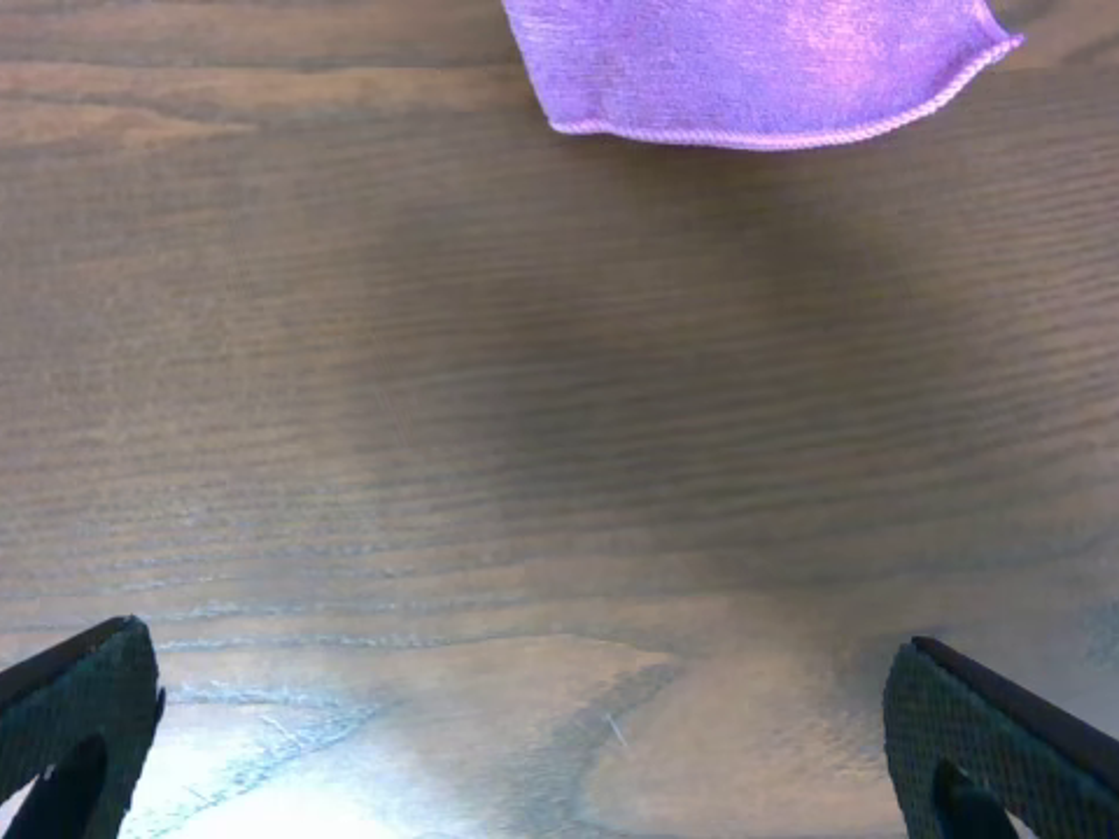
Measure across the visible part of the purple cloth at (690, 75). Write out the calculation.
Physical size ~ 14.0 cm
Endpoints: (530, 75), (973, 75)
Apparent size = 973 - 530 = 443 px
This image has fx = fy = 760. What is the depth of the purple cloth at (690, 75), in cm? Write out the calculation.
Depth = focal length * physical size / apparent size = 760 * 14.0 / 443 = 24.0 cm
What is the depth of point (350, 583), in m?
0.21
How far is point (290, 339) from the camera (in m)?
0.23
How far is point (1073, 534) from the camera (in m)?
0.23
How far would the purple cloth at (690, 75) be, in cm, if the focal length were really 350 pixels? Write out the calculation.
Depth = focal length * physical size / apparent size = 350 * 14.0 / 443 = 11.1 cm
